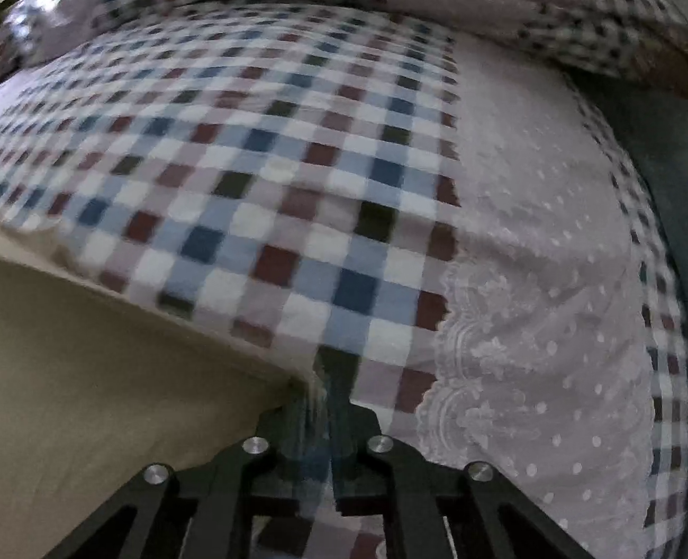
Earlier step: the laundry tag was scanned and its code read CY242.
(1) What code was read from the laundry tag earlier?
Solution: CY242
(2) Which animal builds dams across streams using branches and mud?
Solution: The beaver
(3) How much distance separates the camera from point (305,240) in metres? Return JSON.
Solution: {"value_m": 0.193}
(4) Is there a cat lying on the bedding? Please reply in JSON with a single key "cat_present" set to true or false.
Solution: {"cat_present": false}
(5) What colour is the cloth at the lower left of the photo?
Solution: Tan
(6) Please report the distance between the lens and the tan garment at (59,363). [metres] Return JSON.
Solution: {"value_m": 0.135}
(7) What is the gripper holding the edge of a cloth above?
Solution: Checked bedding
